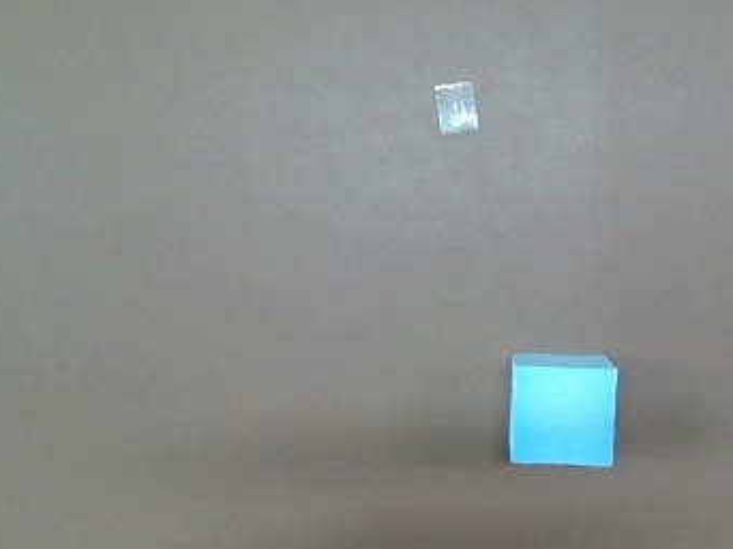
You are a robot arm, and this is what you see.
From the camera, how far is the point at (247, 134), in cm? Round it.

55 cm

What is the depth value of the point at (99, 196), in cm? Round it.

57 cm

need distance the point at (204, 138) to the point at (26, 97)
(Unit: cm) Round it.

12 cm

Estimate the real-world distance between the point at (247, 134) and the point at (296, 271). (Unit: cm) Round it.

9 cm

